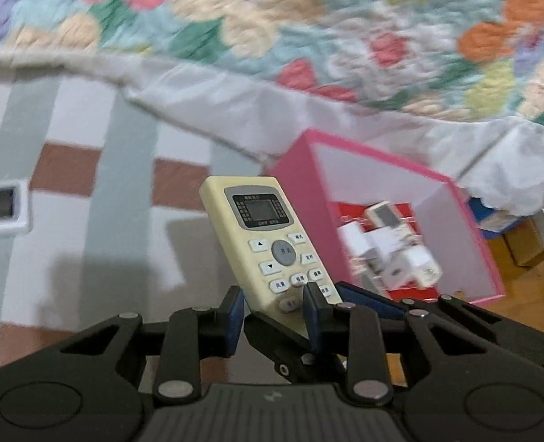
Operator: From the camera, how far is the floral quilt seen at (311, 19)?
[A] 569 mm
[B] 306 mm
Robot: [B]
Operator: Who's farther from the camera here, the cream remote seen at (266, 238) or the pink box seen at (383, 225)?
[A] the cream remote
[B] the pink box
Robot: [B]
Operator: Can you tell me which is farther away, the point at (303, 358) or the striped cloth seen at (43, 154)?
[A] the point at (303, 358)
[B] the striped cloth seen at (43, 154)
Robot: [B]
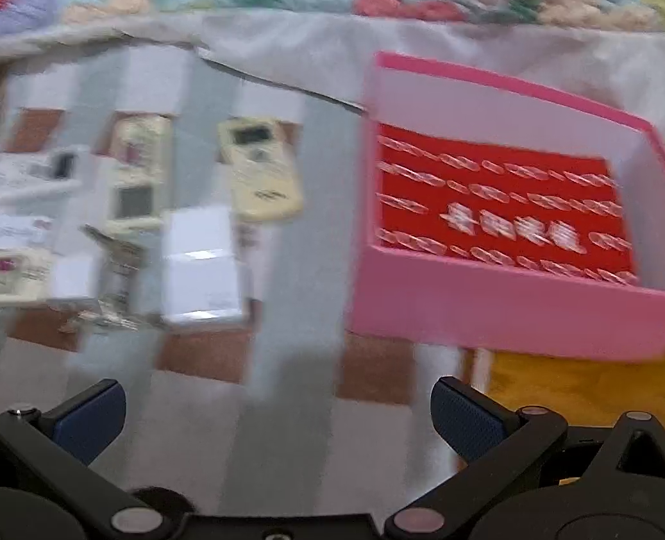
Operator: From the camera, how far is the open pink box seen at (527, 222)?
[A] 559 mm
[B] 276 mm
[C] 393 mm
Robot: [C]
